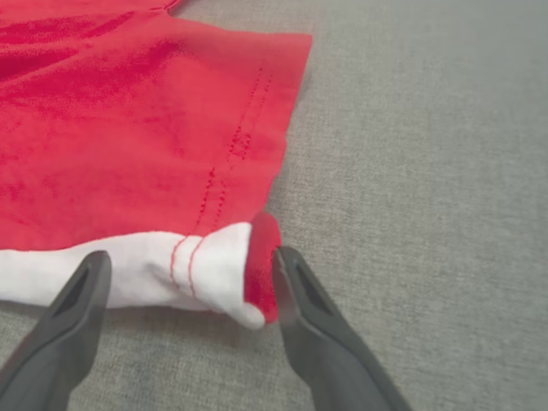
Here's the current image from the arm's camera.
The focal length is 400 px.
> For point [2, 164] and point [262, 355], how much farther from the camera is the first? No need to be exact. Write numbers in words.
four centimetres
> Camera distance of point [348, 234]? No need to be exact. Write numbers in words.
fourteen centimetres
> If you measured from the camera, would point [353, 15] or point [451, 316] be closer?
point [451, 316]
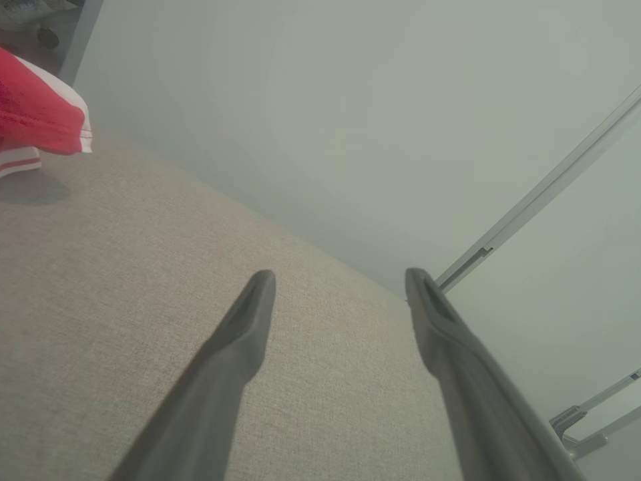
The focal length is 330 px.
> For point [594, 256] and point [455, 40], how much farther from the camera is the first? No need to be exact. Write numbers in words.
twenty-five centimetres
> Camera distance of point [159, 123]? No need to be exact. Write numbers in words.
seventy-two centimetres
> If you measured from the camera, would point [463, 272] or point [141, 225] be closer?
point [141, 225]
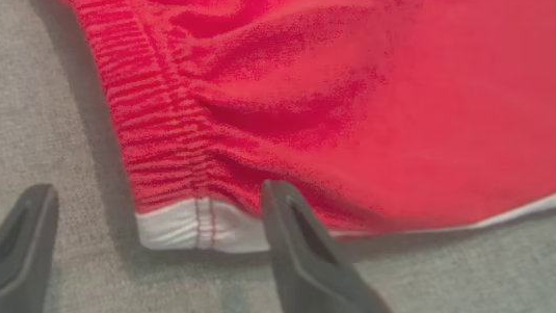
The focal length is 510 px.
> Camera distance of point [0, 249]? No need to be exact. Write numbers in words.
eight centimetres
